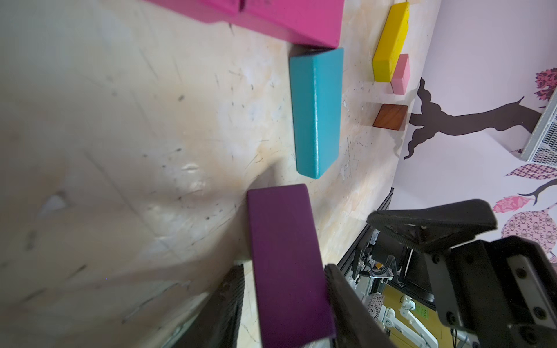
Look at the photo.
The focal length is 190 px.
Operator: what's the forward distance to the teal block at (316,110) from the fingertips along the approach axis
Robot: 1.3 in.
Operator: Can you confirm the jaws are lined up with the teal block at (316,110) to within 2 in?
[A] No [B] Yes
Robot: [A]
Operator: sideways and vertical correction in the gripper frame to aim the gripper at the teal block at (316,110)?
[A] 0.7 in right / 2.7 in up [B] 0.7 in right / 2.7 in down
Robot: [A]
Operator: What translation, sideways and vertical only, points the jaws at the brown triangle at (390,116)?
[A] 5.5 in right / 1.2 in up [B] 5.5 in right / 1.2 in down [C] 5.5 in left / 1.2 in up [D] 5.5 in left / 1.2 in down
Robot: [A]
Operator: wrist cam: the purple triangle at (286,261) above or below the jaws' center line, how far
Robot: 0.7 in up.
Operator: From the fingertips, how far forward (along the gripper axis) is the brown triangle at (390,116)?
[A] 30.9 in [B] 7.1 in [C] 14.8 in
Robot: [B]
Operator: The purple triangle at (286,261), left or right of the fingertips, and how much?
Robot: 0.1 in right.
